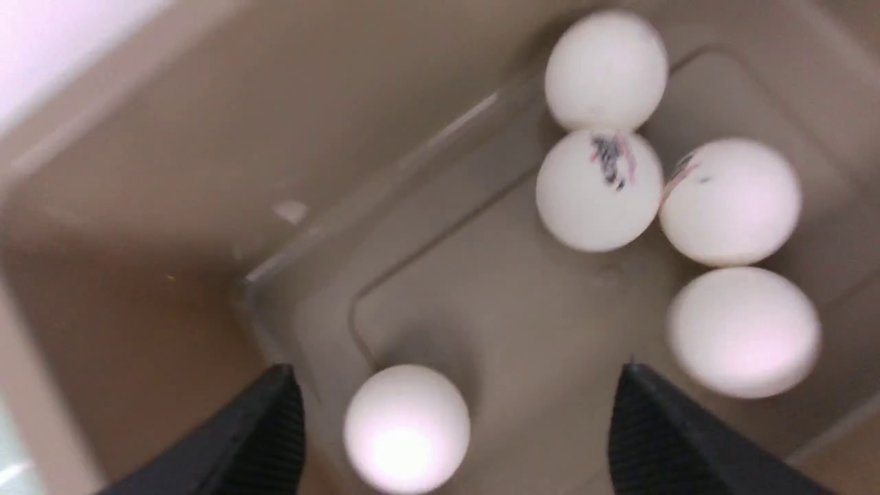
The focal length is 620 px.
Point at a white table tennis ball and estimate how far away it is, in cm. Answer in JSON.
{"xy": [408, 420], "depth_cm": 17.5}
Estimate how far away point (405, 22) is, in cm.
18.1
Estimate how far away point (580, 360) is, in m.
0.201
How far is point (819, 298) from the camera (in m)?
0.195
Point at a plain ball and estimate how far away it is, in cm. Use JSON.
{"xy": [744, 317], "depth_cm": 16.8}
